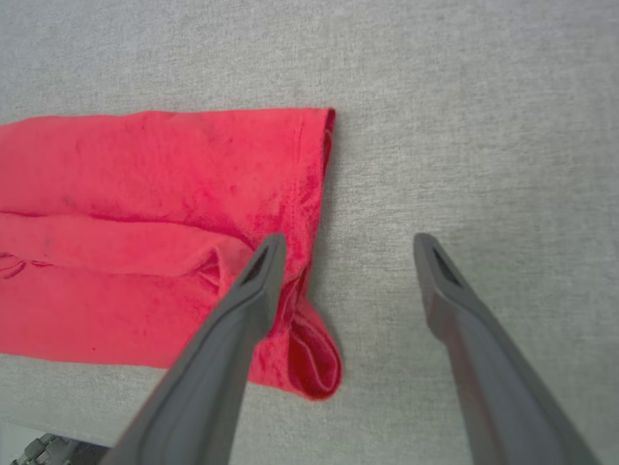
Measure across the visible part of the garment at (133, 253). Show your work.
True size: about 14.2 cm
Edges: (133, 114), (133, 364)
Size in pixels = 364 - 114 = 250 px
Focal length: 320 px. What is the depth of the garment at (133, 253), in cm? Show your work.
Depth = focal length * true size / size in pixels = 320 * 14.2 / 250 = 18.2 cm
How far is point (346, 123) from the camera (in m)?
0.165
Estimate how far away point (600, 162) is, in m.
0.139
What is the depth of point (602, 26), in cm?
14.6
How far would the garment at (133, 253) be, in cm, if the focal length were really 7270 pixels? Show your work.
Depth = focal length * true size / size in pixels = 7270 * 14.2 / 250 = 412.9 cm
